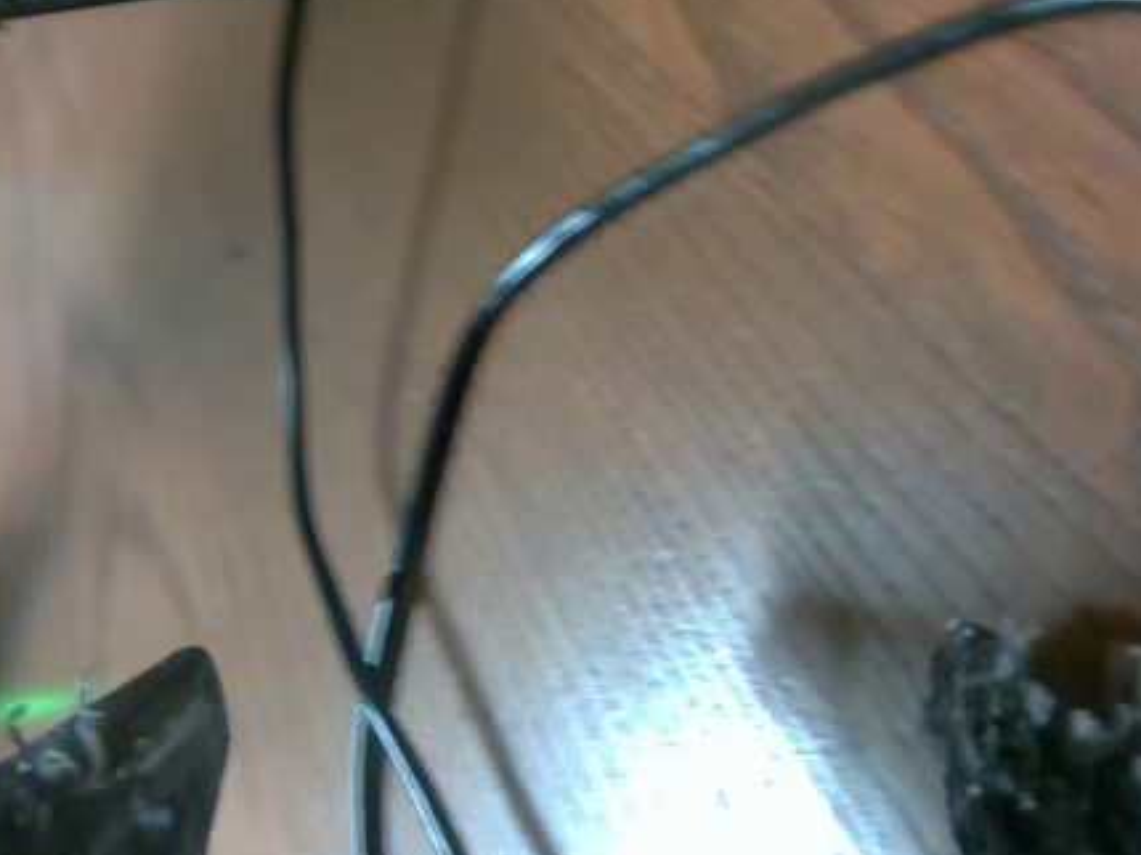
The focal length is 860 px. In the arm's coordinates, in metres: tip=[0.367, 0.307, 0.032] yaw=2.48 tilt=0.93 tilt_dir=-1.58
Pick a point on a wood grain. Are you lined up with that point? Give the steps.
Wood grain: pixel (972, 367)
Going straight down, the gripper lands at: (728, 710)
Gap right in the picture ≈ 0.039 m
Gap up in the picture ≈ 0.043 m
Picture right, in the arm's axes = (cos(yaw), sin(yaw)) = (cos(2.48), sin(2.48)) = (-0.789, 0.614)
Picture up, in the arm's axes = (-sin(yaw), cos(yaw)) = (-0.614, -0.789)
Move = gap right * picture right + gap up * picture up = 0.039 * (-0.789, 0.614) + 0.043 * (-0.614, -0.789) = (-0.057, -0.010) m
New position = tip + move = (0.367, 0.307) + (-0.057, -0.010) = (0.310, 0.297) m
Length of the move = sqrt((-0.057)^2 + (-0.010)^2) = 0.058 m
Lined up (within 0.02 m)? 0.058 >= 0.02, so no
